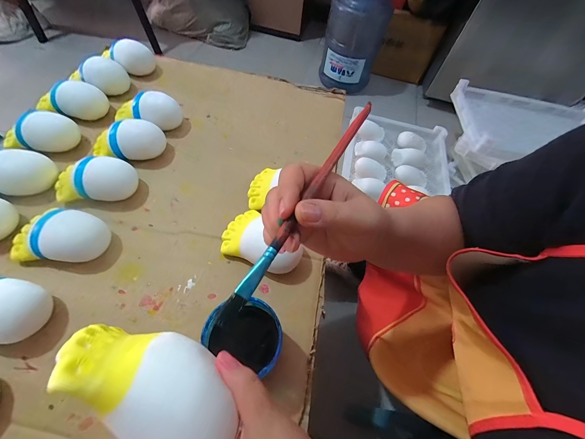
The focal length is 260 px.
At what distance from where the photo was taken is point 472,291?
28.6 cm

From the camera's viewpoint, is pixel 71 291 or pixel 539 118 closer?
pixel 71 291

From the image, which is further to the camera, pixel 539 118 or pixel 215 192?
pixel 539 118

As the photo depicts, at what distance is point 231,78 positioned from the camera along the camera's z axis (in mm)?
626

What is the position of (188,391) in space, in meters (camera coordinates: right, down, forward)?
(-0.064, 0.106, 0.162)

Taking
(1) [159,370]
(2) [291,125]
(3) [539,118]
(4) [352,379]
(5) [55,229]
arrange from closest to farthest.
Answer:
1. (1) [159,370]
2. (5) [55,229]
3. (2) [291,125]
4. (4) [352,379]
5. (3) [539,118]

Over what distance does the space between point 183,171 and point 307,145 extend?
246mm

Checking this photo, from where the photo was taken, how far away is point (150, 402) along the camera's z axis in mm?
148

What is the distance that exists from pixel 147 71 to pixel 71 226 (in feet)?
1.436

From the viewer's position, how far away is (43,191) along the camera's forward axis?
1.374ft

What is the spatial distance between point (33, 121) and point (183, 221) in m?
0.313

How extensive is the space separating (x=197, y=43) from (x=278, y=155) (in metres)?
1.434

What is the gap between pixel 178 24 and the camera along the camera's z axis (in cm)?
141.8

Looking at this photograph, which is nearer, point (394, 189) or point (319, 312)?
point (319, 312)

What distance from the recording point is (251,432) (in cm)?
16.9

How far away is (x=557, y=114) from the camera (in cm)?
108.2

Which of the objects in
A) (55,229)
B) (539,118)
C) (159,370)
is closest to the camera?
(159,370)

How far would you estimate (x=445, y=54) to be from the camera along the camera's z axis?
4.980ft

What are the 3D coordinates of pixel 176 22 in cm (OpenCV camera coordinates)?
(-62.3, -105.6, 141.9)

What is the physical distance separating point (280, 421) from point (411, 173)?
100.0cm

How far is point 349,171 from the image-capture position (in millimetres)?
1000

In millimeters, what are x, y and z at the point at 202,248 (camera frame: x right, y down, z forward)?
(-137, 44, 404)

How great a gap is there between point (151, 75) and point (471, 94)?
3.879 ft
